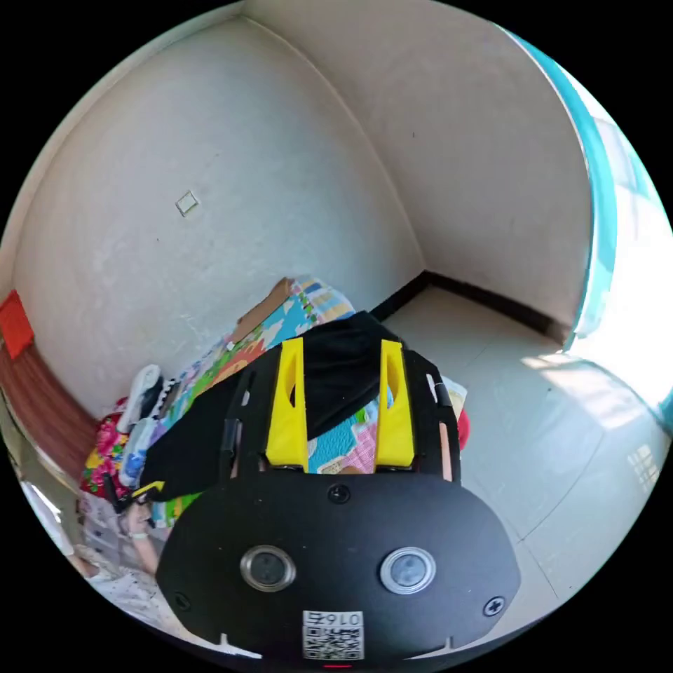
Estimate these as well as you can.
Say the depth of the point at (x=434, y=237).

44.2 inches

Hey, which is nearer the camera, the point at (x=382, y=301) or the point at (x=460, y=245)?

the point at (x=460, y=245)

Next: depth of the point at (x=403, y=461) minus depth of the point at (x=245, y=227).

-35.0 inches

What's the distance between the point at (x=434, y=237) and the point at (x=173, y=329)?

74.1 inches

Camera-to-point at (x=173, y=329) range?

42.6 inches

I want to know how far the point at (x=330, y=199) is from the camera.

39.8 inches

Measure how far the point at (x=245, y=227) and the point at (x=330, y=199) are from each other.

20.8 inches

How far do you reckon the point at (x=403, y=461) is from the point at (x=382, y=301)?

59.8 inches

